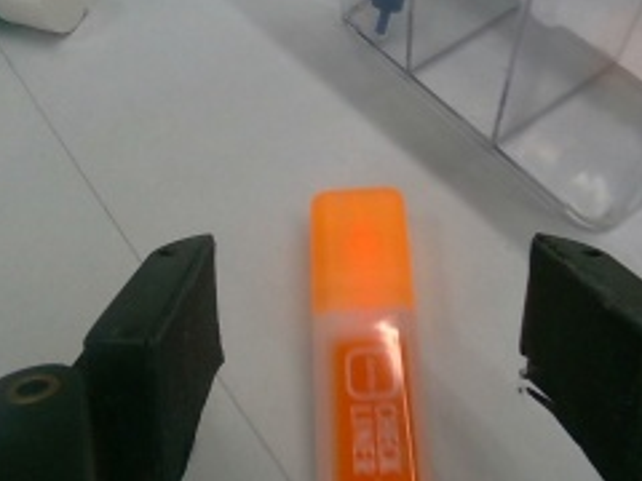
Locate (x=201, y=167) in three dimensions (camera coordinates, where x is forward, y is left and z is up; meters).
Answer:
(0.195, 0.040, 0.025)

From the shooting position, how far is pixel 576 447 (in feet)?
0.461

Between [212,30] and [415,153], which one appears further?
[212,30]

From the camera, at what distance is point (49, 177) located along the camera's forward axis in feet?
0.654

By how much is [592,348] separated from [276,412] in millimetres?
93

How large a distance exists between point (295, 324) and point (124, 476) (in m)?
0.094

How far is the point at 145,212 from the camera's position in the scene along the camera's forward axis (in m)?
0.188

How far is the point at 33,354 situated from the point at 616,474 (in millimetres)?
153

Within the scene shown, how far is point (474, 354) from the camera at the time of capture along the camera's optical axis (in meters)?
0.154

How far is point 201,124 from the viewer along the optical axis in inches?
8.04

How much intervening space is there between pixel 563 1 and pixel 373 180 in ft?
0.249

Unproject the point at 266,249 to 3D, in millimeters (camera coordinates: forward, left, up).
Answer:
(176, 17, -3)

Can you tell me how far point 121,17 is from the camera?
0.779 ft

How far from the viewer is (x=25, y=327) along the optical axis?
172mm

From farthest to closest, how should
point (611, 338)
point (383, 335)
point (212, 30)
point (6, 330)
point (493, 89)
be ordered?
point (212, 30) > point (493, 89) > point (6, 330) > point (383, 335) > point (611, 338)

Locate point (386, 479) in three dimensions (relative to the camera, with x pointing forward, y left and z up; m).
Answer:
(0.126, -0.014, -0.052)

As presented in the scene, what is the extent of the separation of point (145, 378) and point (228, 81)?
0.536 feet

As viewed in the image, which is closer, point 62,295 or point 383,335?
point 383,335

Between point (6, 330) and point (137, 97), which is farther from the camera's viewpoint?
point (137, 97)

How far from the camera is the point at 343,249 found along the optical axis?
15.3cm

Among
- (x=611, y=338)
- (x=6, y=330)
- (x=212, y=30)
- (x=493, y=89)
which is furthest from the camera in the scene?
(x=212, y=30)

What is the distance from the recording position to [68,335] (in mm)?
169

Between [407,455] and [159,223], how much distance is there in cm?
10.5
